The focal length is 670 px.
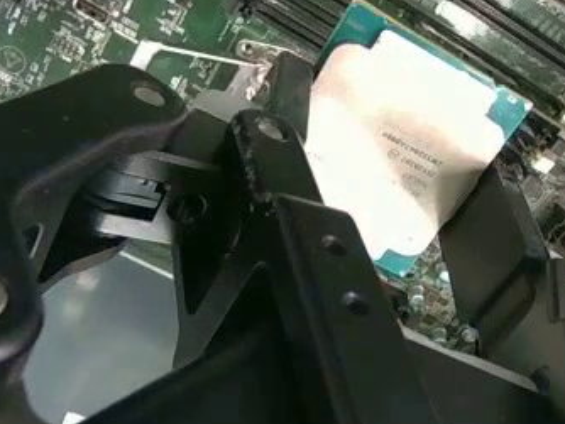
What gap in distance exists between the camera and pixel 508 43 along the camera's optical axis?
27.5 cm

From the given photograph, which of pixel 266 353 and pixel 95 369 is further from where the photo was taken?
pixel 95 369

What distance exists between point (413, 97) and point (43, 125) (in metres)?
0.077

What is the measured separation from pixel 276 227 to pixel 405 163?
0.065 m

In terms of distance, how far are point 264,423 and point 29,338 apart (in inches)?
0.95

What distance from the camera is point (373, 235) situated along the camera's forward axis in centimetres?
15.5

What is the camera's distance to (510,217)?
13.2cm

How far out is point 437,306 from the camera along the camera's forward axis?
1.155 feet

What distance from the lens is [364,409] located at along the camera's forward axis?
0.065 metres

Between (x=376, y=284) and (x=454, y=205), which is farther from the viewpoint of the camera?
(x=454, y=205)

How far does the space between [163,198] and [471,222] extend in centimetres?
7.1

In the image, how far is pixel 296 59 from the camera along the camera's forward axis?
5.61 inches

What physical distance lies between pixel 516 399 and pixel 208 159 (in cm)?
5.9

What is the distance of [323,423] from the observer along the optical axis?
6.6 centimetres

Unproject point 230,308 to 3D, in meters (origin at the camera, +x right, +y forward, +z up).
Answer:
(-0.007, 0.095, -0.013)

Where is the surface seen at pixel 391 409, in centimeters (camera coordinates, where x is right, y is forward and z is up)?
(1.1, 6.7, -2.0)

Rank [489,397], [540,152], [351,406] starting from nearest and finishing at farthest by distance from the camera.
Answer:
[351,406], [489,397], [540,152]

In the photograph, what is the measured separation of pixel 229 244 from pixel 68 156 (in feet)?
0.096

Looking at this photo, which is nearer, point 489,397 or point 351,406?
point 351,406

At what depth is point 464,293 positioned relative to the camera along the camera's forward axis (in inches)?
5.46

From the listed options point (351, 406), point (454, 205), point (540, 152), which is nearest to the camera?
point (351, 406)

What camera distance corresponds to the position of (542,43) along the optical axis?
26.7cm

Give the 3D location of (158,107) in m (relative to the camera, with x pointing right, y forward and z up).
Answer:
(-0.019, 0.105, 0.016)
